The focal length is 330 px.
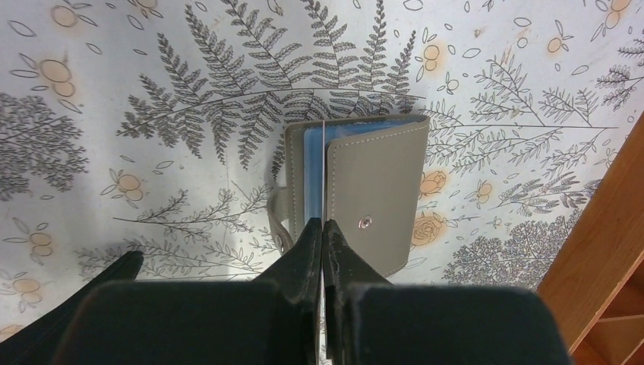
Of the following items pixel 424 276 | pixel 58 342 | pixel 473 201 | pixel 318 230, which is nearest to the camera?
pixel 318 230

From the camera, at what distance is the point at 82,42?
141mm

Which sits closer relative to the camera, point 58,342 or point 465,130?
point 58,342

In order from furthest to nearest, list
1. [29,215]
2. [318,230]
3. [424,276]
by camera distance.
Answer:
[424,276] → [29,215] → [318,230]

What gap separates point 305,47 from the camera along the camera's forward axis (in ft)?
0.531

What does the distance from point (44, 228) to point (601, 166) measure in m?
0.372

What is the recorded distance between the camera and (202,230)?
0.199 m

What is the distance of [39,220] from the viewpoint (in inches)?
6.87

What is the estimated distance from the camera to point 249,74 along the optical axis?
162mm

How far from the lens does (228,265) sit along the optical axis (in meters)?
0.216

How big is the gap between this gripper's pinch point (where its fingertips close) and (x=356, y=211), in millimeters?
29

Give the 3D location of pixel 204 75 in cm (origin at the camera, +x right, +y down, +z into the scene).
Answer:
(-5.8, -5.3, 15.8)

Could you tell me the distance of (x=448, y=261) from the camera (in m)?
0.262

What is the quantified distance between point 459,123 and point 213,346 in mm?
203

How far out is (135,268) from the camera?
19.2 cm

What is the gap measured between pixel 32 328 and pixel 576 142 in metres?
0.336

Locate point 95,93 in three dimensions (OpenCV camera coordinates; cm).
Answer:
(-10.7, -4.3, 15.1)

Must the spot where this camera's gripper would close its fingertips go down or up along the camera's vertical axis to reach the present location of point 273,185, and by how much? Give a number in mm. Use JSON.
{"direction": "up", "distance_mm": 19}

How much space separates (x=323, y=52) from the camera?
0.165 metres

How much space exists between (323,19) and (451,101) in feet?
0.291

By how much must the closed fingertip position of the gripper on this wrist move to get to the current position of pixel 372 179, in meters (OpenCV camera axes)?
(0.025, -0.022, 0.019)

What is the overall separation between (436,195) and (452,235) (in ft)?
0.139

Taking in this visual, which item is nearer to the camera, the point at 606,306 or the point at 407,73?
the point at 407,73

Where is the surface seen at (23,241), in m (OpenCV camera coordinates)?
(-0.165, 0.030, 0.178)

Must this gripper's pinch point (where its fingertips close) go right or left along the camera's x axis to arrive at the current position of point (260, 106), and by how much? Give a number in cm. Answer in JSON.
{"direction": "left", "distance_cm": 3.3}

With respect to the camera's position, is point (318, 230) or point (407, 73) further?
point (407, 73)

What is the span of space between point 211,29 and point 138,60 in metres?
0.036
